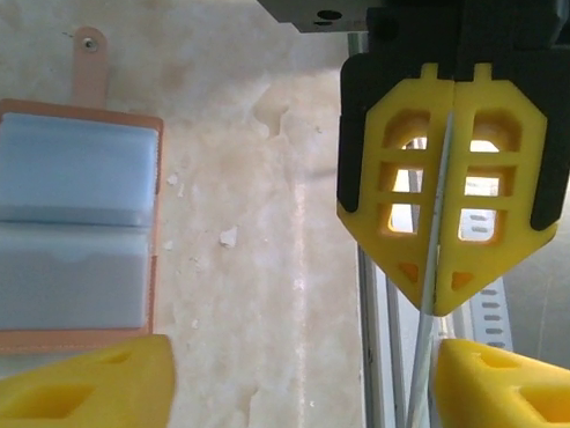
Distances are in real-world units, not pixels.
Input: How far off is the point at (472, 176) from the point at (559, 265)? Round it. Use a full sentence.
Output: Between the point at (559, 265) and the point at (472, 176), the distance is 39 centimetres.
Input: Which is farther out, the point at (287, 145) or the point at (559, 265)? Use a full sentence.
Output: Checking the point at (287, 145) against the point at (559, 265), the farther from the camera turns out to be the point at (559, 265).
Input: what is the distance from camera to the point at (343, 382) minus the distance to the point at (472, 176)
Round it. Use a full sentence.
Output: Subtracting the depth of the point at (472, 176) from that of the point at (343, 382) gives 22 centimetres.
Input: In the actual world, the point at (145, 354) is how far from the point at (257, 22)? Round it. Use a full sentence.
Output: The vector from the point at (145, 354) to the point at (257, 22) has a length of 36 centimetres.
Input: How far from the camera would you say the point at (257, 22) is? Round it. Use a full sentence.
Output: The distance between the camera and the point at (257, 22) comes out to 39 centimetres.
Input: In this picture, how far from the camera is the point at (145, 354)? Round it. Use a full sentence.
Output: From where the picture was taken, the point at (145, 354) is about 8 centimetres away.
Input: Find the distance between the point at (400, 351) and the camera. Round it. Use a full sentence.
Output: Relative to the camera, the point at (400, 351) sits at a depth of 35 centimetres.
